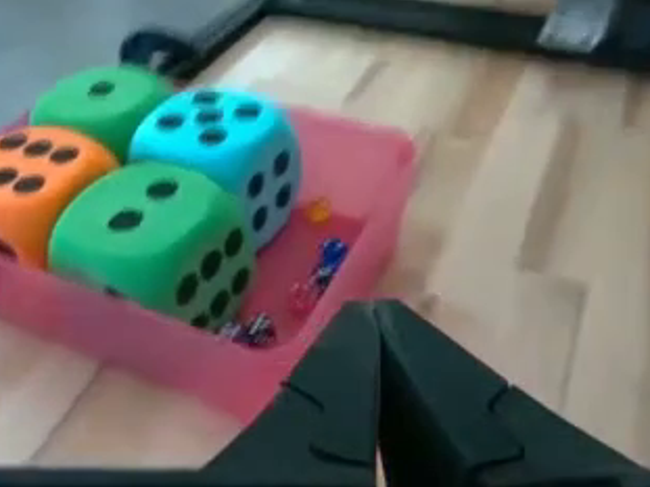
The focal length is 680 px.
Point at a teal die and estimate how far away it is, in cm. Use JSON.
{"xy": [226, 147], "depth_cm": 37.7}
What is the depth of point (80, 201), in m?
0.345
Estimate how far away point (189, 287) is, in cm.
32.8
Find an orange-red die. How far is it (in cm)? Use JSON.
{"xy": [26, 187], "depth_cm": 35.4}
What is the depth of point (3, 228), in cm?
34.4
